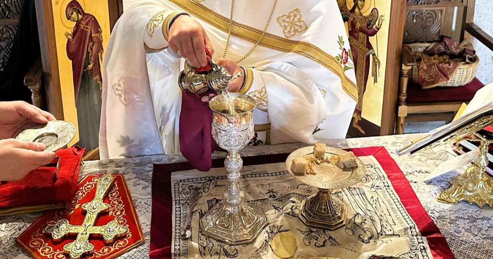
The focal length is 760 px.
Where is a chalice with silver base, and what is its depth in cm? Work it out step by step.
Location: (233, 202)
Edges: (231, 93), (233, 243)
Size in pixels = √((233 - 231)² + (243 - 93)²) = 150 px
Actual size ≈ 28.6 cm
Distance from the camera = focal length × actual size / size in pixels = 760 × 28.6 / 150 = 144.9 cm
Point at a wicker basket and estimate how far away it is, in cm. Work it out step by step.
Location: (455, 78)
Edges: (408, 44), (475, 76)
Size in pixels = √((475 - 408)² + (76 - 44)²) = 74 px
Actual size ≈ 28.0 cm
Distance from the camera = focal length × actual size / size in pixels = 760 × 28.0 / 74 = 287.6 cm
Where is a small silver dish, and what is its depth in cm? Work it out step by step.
Location: (49, 134)
Edges: (15, 137), (74, 132)
Size in pixels = √((74 - 15)² + (137 - 132)²) = 59 px
Actual size ≈ 12.1 cm
Distance from the camera = focal length × actual size / size in pixels = 760 × 12.1 / 59 = 155.9 cm
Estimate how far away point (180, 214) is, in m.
1.520
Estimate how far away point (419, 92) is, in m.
2.883
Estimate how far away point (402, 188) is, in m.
1.593
